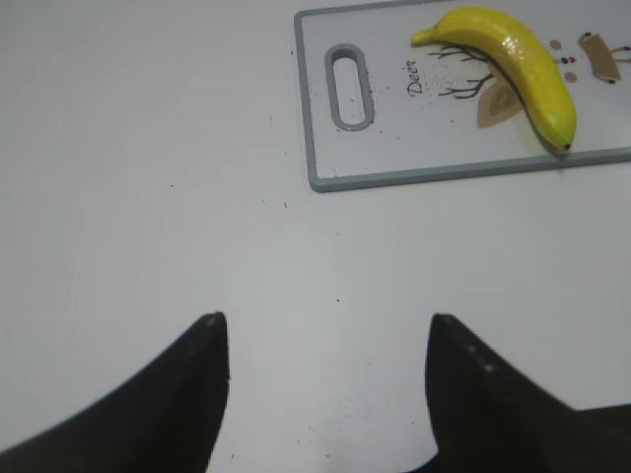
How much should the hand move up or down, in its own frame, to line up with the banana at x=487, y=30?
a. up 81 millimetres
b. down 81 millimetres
a. up 81 millimetres
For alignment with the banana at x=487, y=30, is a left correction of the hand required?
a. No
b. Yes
a. No
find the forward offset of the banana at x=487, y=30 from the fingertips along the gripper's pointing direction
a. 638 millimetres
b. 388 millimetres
b. 388 millimetres
